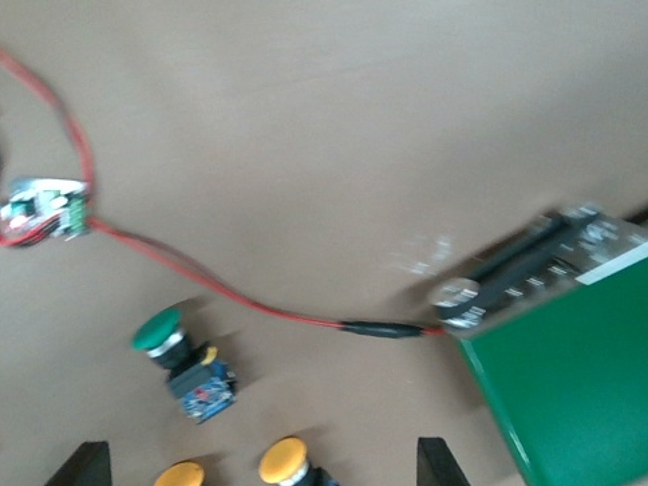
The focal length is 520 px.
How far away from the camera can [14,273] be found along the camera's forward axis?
35.1 centimetres

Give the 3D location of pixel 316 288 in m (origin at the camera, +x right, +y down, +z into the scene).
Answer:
(-0.006, 0.033, 0.371)

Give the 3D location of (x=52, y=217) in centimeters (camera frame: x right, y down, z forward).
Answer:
(-17.8, -1.7, 33.2)

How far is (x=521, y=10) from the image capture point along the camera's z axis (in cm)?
33.7

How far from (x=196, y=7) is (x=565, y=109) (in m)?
0.250

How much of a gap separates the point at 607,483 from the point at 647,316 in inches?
4.64

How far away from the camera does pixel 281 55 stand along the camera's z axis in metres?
0.332

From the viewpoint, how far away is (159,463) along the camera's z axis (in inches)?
15.64

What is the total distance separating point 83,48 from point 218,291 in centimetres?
18.0

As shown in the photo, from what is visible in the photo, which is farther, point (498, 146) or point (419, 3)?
point (498, 146)

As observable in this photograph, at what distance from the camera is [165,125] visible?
336mm

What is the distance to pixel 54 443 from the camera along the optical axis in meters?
0.385

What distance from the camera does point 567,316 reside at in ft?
1.027

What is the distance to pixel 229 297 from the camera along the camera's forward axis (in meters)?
0.368

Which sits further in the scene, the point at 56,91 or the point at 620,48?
the point at 620,48

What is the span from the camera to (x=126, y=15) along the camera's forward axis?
0.319m

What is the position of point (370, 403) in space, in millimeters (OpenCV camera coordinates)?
(35, 123, 397)

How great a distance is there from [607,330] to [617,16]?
20.0 cm

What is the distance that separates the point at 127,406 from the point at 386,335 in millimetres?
202

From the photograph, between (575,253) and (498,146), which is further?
(498,146)

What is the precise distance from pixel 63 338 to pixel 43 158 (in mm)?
129
